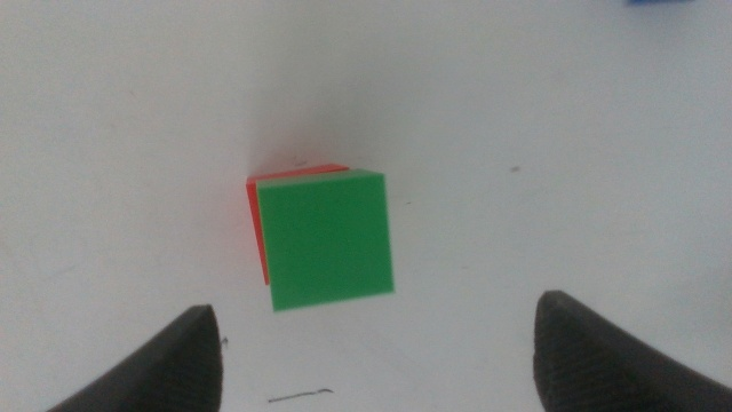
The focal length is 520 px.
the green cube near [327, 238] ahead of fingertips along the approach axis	6.5 centimeters
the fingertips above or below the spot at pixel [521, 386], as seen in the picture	Above
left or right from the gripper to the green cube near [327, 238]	Left
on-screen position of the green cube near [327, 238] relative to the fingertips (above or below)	Above
